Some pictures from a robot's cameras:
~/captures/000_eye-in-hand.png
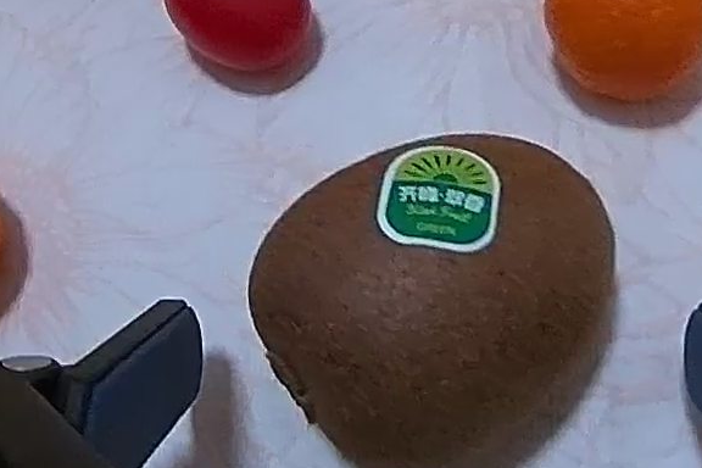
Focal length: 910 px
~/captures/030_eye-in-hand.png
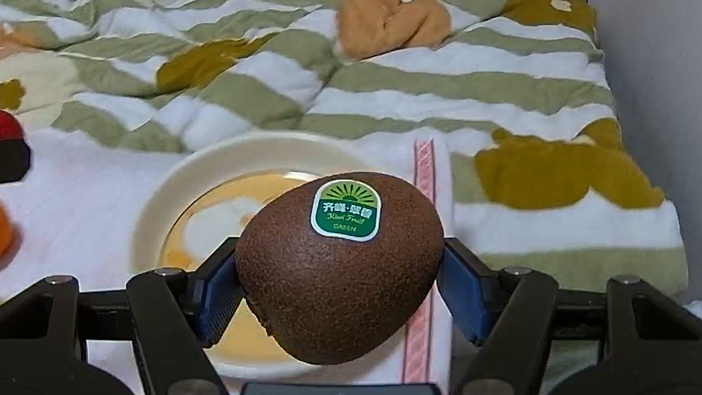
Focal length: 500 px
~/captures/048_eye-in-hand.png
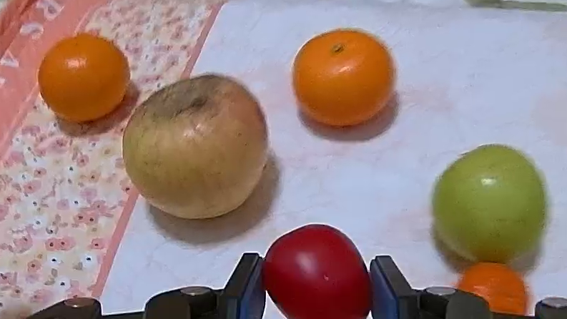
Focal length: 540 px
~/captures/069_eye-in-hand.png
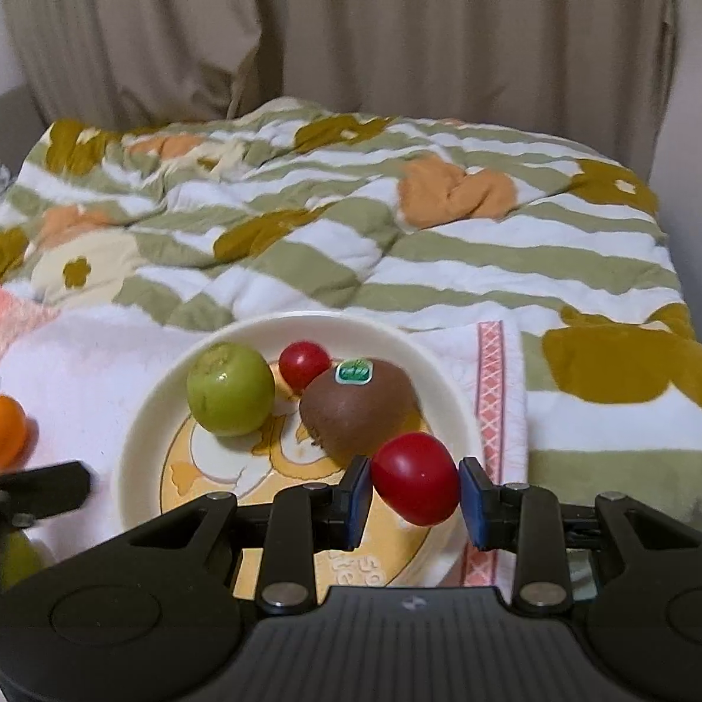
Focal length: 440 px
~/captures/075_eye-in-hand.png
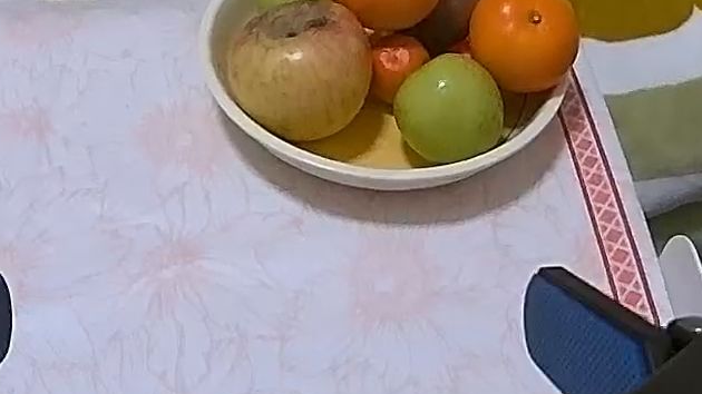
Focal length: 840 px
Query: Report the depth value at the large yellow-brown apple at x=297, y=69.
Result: around 391 mm
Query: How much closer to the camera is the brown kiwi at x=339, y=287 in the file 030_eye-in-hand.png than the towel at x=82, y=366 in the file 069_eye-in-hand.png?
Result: 177 mm
